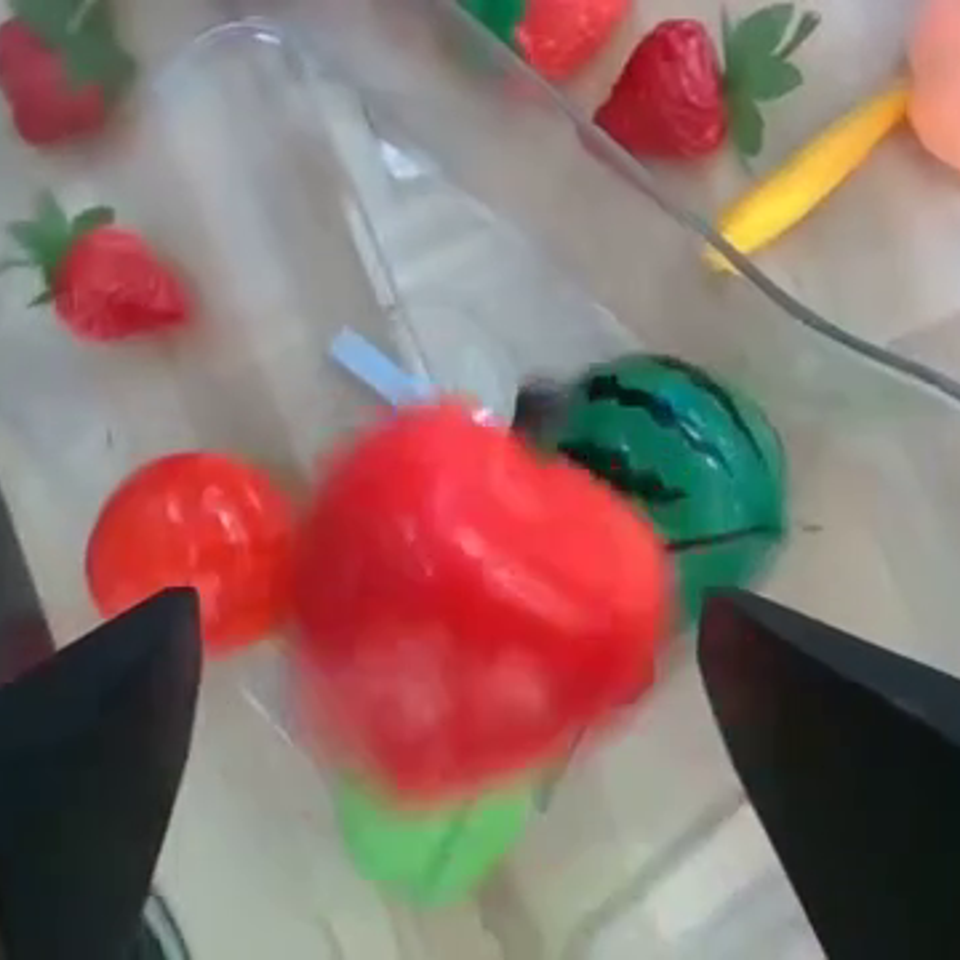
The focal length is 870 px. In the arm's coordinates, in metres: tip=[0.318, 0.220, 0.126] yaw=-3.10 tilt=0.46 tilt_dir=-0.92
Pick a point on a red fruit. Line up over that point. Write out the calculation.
Red fruit: at (660, 116)
Spot straight below the gripper: (564, 548)
Gap right in the image ≈ 0.025 m
Gap up in the image ≈ 0.107 m
Image right, in the arm's axes = (cos(yaw), sin(yaw)) = (cos(-3.10), sin(-3.10)) = (-0.999, -0.042)
Image up, in the arm's axes = (-sin(yaw), cos(yaw)) = (0.042, -0.999)
Move = gap right × image right + gap up × image up = 0.025 × (-0.999, -0.042) + 0.107 × (0.042, -0.999) = (-0.020, -0.108) m
Goal = tip + move = (0.318, 0.220) + (-0.020, -0.108) = (0.298, 0.112) m
Distance to move = √((-0.020)² + (-0.108)²) = 0.110 m
Lined up before the move (within 0.02 m)? 0.110 ≥ 0.02, so no
